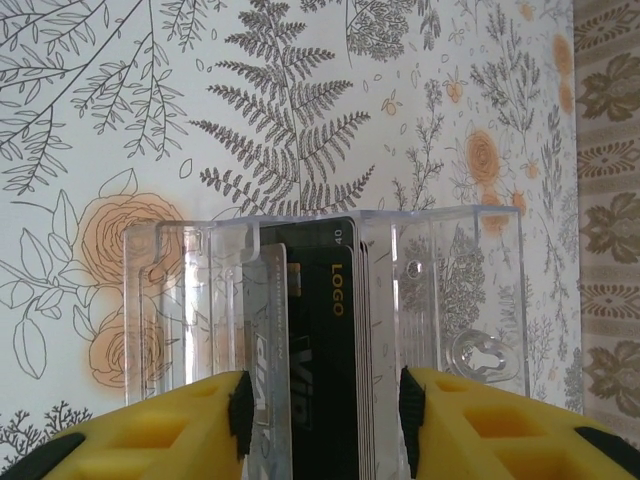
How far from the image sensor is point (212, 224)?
164 mm

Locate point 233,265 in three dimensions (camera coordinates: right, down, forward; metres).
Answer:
(-0.039, 0.011, 0.171)

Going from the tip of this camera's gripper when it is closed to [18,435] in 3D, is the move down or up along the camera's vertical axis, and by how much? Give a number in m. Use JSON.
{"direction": "down", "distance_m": 0.028}

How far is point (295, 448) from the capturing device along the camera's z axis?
12.8cm

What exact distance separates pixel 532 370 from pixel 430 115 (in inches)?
8.47

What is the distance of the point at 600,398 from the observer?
0.377m

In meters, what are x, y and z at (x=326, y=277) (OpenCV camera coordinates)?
(0.001, 0.011, 0.117)

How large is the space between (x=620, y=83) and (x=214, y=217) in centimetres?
43.1

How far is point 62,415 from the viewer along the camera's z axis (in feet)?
0.437

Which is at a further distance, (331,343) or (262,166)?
(262,166)

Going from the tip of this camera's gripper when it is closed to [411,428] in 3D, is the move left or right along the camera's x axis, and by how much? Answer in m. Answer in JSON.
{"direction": "right", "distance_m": 0.018}

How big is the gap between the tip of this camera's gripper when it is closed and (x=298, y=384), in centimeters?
3.6

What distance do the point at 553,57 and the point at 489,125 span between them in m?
0.139

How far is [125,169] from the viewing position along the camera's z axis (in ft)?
0.488

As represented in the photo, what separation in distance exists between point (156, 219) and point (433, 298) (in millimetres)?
167

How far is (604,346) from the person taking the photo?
1.239ft

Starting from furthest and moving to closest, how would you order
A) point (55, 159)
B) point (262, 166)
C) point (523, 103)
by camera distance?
point (523, 103), point (262, 166), point (55, 159)

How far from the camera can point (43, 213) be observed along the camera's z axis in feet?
0.438

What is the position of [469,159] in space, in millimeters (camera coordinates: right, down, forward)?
(103, -56, 274)

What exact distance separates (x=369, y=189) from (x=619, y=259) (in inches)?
12.08

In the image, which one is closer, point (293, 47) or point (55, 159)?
point (55, 159)

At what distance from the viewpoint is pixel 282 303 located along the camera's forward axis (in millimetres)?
128

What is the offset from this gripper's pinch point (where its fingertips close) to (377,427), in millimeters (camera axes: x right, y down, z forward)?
(15, 20, 22)

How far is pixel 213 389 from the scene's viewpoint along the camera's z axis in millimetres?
80

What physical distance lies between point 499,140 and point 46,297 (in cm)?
29.9

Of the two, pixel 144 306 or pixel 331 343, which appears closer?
pixel 331 343

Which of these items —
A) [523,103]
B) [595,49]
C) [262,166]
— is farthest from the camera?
[595,49]
